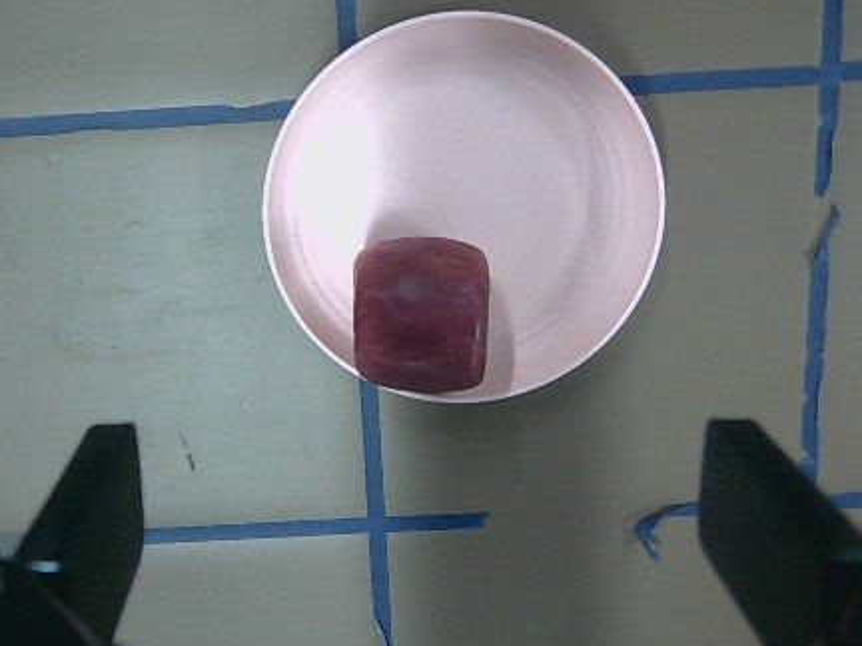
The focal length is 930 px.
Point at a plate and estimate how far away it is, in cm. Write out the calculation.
Location: (479, 130)
Edges: (264, 207), (663, 207)
Size in pixels = 663 − 264 = 399 px
Physical size ≈ 19.5 cm
Distance from the camera = focal length × physical size / size in pixels = 930 × 19.5 / 399 = 45.5 cm
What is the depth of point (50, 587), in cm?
10.7
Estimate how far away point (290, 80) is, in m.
0.471
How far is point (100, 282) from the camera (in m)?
0.497
